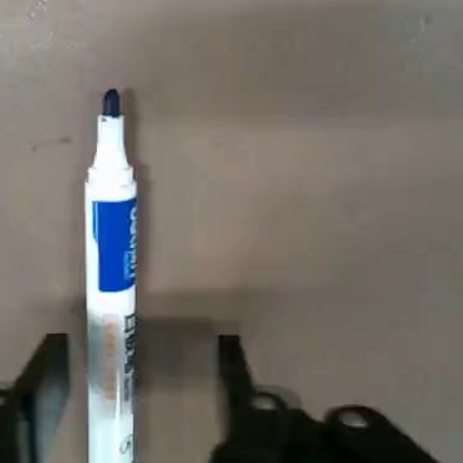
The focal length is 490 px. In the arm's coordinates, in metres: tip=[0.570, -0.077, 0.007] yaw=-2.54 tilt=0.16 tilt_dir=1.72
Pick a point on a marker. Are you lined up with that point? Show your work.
Marker: at (113, 295)
Where the gripper would land: (147, 342)
Gap right in the image ≈ -0.007 m
Gap up in the image ≈ 0.025 m
Image right, in the arm's axes = (cos(yaw), sin(yaw)) = (cos(-2.54), sin(-2.54)) = (-0.824, -0.566)
Image up, in the arm's axes = (-sin(yaw), cos(yaw)) = (0.566, -0.824)
Move = gap right · image right + gap up · image up = -0.007 · (-0.824, -0.566) + 0.025 · (0.566, -0.824) = (0.020, -0.017) m
Target = tip + move = (0.570, -0.077) + (0.020, -0.017) = (0.590, -0.094) m
Distance to move = √(0.020² + (-0.017)²) = 0.026 m
Lined up (within 0.02 m)? 0.026 ≥ 0.02, so no
